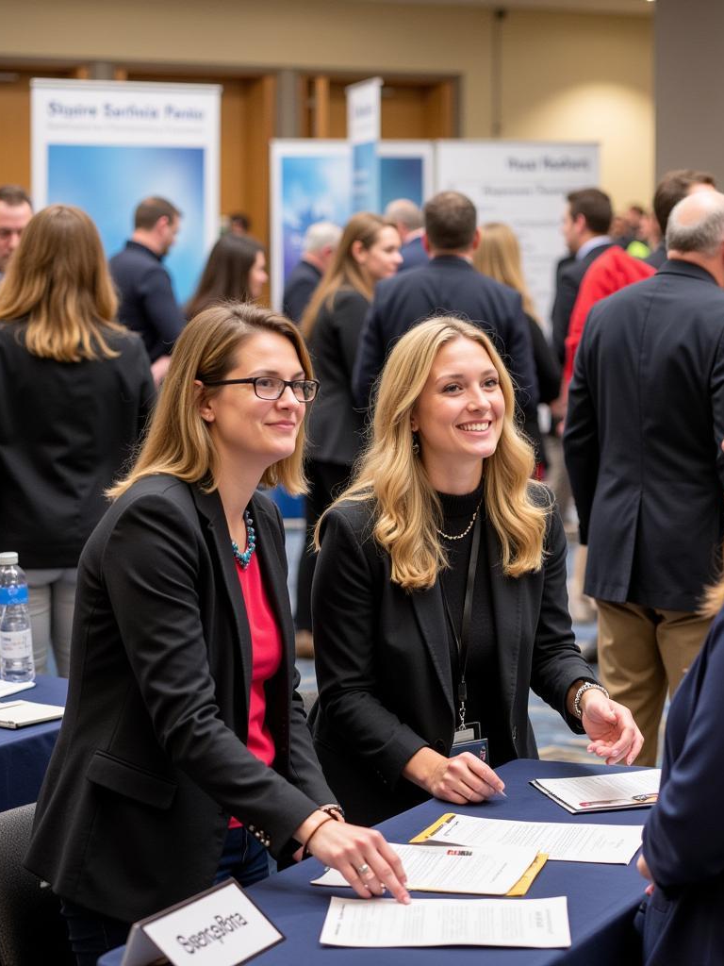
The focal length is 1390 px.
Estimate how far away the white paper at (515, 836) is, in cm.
196.0
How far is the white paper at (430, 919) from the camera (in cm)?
166.2
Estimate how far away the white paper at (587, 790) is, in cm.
217.2
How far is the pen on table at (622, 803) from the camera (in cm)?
212.9
